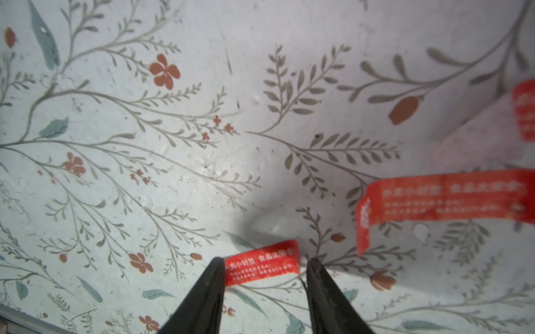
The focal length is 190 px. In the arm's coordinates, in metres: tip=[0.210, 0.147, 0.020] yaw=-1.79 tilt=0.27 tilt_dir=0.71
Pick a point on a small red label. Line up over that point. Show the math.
Small red label: pixel (260, 267)
Where the gripper would land: (270, 252)
Offset right in the picture ≈ -0.007 m
Offset up in the picture ≈ -0.012 m
Picture right, in the arm's axes = (cos(yaw), sin(yaw)) = (cos(-1.79), sin(-1.79)) = (-0.217, -0.976)
Picture up, in the arm's axes = (-sin(yaw), cos(yaw)) = (0.976, -0.217)
Move = offset right · picture right + offset up · picture up = -0.007 · (-0.217, -0.976) + (-0.012) · (0.976, -0.217) = (-0.010, 0.009) m
New position = tip + move = (0.210, 0.147) + (-0.010, 0.009) = (0.200, 0.156) m
Length of the move = √((-0.010)² + 0.009²) = 0.013 m
Lined up before moving (within 0.02 m)? 0.013 < 0.02, so yes
